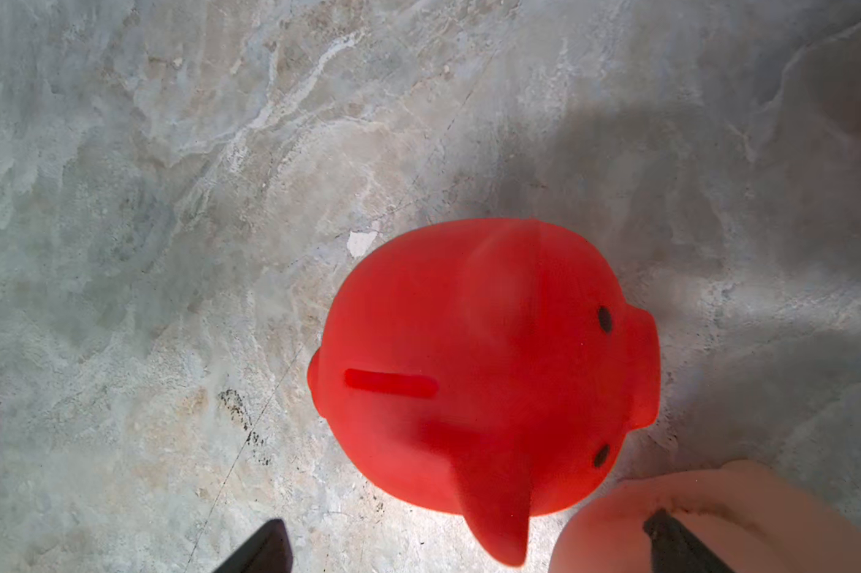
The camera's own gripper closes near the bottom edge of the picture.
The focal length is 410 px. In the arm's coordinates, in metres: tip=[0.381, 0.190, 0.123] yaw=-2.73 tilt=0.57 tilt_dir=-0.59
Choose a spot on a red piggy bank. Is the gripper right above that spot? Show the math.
Red piggy bank: pixel (485, 366)
Spot straight below the gripper: (477, 521)
Offset right in the picture: about 0.000 m
Offset up in the picture: about 0.036 m
Picture right, in the arm's axes = (cos(yaw), sin(yaw)) = (cos(-2.73), sin(-2.73)) = (-0.916, -0.400)
Picture up, in the arm's axes = (-sin(yaw), cos(yaw)) = (0.400, -0.916)
Move = offset right * picture right + offset up * picture up = 0.000 * (-0.916, -0.400) + 0.036 * (0.400, -0.916) = (0.014, -0.033) m
Goal = tip + move = (0.381, 0.190) + (0.014, -0.033) = (0.395, 0.157) m
Distance to move = sqrt(0.014^2 + (-0.033)^2) = 0.036 m
Lined up (within 0.02 m)? 0.036 >= 0.02, so no
